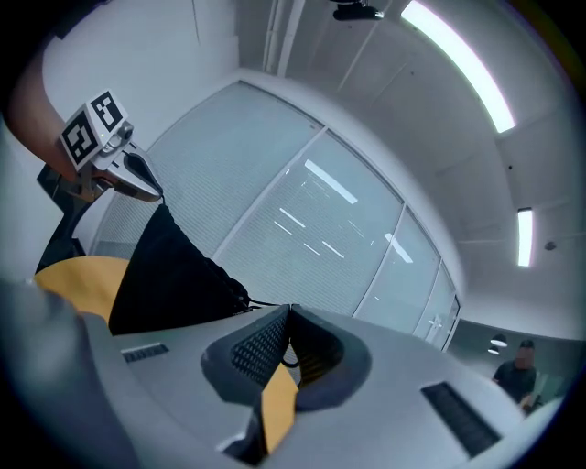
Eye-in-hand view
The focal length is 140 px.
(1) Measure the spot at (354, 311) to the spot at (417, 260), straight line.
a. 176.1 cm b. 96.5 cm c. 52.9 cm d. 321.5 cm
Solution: b
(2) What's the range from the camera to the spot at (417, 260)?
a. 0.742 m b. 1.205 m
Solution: b
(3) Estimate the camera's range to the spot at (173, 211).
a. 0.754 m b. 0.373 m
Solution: a
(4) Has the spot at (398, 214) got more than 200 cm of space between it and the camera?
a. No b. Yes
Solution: a
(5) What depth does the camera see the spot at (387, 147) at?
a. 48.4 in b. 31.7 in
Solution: a
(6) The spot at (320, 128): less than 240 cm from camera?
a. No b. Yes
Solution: b
